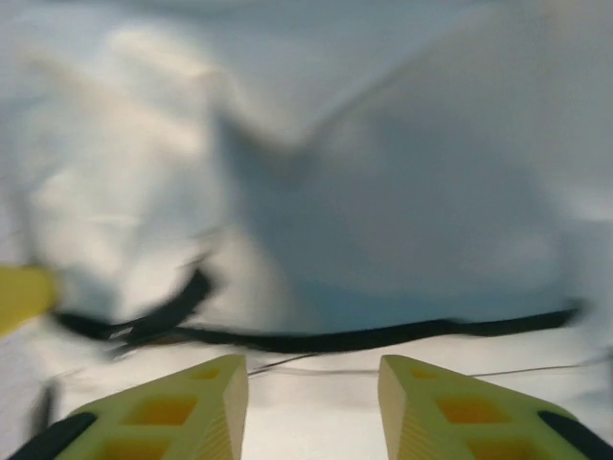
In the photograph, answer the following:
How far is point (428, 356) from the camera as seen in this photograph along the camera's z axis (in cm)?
14.7

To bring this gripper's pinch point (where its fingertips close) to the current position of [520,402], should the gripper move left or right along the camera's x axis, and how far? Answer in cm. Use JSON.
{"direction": "right", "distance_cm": 3.6}

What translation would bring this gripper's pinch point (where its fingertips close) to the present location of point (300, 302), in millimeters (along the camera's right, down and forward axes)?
(-5, -6, 64)

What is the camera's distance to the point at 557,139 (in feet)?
0.426

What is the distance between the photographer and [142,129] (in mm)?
165

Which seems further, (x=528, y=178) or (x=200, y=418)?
(x=528, y=178)

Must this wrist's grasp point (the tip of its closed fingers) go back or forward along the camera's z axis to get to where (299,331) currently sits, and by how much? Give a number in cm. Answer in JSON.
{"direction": "forward", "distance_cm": 6.4}

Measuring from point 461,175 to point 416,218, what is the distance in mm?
22

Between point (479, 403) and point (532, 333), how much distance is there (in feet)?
0.289

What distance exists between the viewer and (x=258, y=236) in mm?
160

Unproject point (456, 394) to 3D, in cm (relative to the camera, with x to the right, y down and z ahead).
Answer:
(2.8, 3.0, 7.0)

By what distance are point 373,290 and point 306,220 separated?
0.128ft

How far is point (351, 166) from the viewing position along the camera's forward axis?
0.146m

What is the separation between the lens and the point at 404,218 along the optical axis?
0.145 m

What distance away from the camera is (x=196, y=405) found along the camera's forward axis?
6.7cm

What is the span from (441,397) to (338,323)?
0.278 ft

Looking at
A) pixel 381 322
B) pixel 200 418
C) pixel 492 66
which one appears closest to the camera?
pixel 200 418

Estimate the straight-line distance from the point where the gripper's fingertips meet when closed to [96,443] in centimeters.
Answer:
5.0

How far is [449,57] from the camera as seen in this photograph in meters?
0.133

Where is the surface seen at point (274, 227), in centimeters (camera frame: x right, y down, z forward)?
(-1.4, -0.3, 15.7)

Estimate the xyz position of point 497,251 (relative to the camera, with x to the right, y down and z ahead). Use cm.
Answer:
(7.1, 0.7, 14.0)

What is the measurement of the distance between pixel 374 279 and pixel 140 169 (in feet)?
0.371

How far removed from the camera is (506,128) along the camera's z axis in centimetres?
13.2

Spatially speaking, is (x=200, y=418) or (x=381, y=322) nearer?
(x=200, y=418)

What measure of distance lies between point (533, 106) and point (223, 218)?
12.6 centimetres

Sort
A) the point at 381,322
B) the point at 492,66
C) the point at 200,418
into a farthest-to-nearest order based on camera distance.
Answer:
the point at 381,322 → the point at 492,66 → the point at 200,418

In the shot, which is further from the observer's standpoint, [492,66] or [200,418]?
[492,66]
